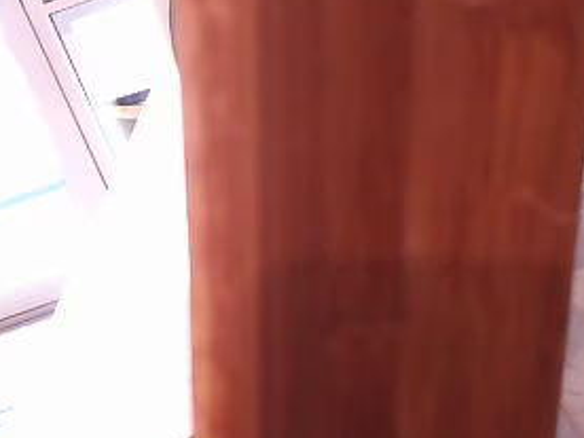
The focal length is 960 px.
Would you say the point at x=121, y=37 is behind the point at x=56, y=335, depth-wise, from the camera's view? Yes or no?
Yes
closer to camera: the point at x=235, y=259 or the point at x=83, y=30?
point at x=235, y=259
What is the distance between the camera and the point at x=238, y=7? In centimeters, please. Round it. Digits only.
8
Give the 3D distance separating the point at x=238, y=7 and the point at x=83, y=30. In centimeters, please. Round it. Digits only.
277
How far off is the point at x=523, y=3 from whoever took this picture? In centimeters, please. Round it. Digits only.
8
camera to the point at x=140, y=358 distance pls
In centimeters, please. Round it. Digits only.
49
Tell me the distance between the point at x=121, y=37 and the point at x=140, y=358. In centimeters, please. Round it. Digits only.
239
